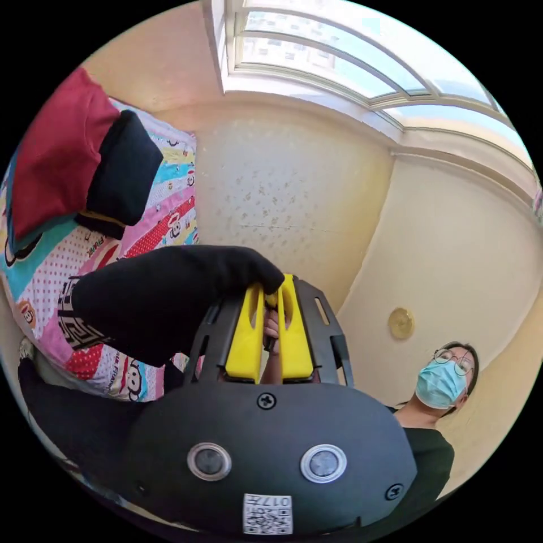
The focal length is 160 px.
- More than 4.1 ft between the camera and the surface at column 374, row 261?
a: No b: Yes
- b
- Is the surface at column 172, row 202 in front of the surface at column 343, row 285, as seen from the camera?
a: Yes b: No
- a
- Please tell me the depth of the surface at column 298, row 225 as seen from the camera.
a: 6 ft b: 3 ft
- a
- In this picture, how far from the camera is the surface at column 293, row 236?
a: 3 ft b: 7 ft
- b
